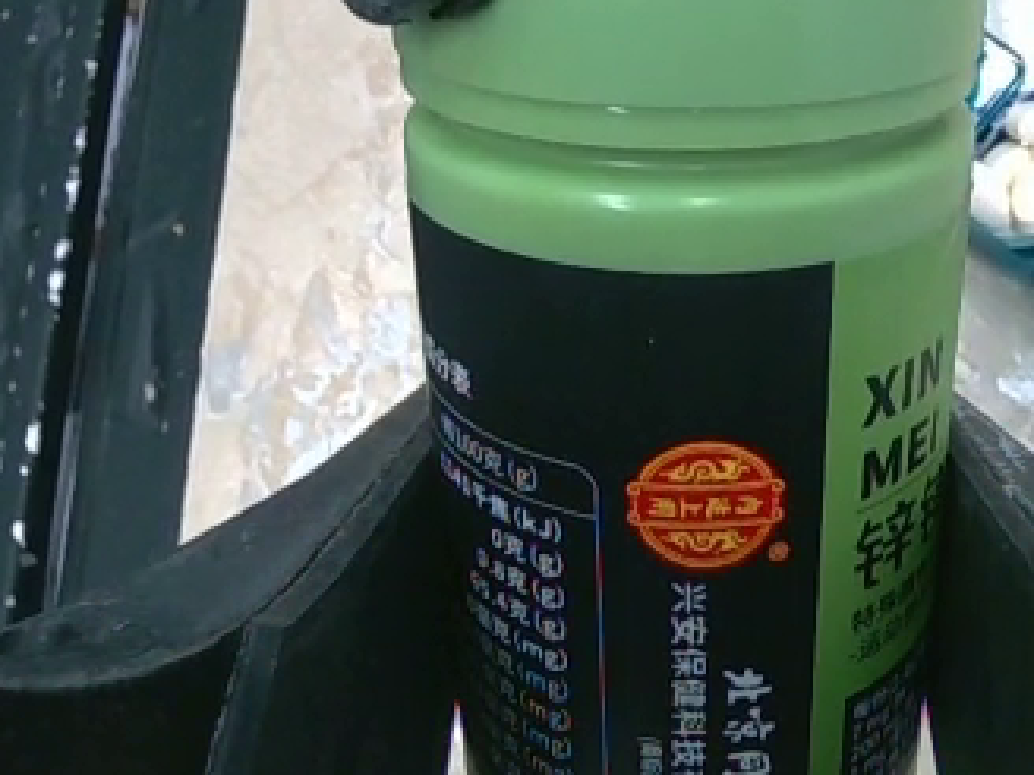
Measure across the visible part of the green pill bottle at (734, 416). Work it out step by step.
Actual size ≈ 4.5 cm
Edge pixels: (432, 391), (947, 434)
Size in pixels = sqrt((947 - 432)^2 + (434 - 391)^2) = 517 px
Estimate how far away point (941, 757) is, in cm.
12.5
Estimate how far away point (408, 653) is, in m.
0.108
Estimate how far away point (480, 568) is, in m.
0.109
